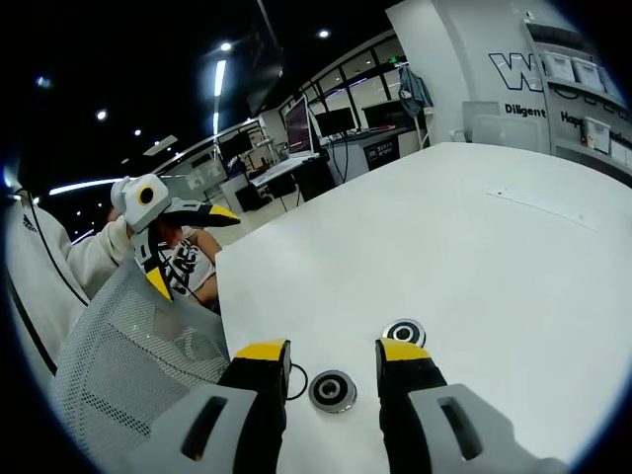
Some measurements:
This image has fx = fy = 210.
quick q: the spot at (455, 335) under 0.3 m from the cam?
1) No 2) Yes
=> 2
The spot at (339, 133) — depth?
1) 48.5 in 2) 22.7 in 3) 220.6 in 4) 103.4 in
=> 4
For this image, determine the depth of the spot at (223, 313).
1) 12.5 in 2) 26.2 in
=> 1
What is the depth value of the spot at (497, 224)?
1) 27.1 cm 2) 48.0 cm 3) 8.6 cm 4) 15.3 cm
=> 1
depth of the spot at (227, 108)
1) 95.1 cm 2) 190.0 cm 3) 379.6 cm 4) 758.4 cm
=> 3
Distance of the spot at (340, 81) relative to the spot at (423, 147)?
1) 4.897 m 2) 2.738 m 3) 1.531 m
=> 2
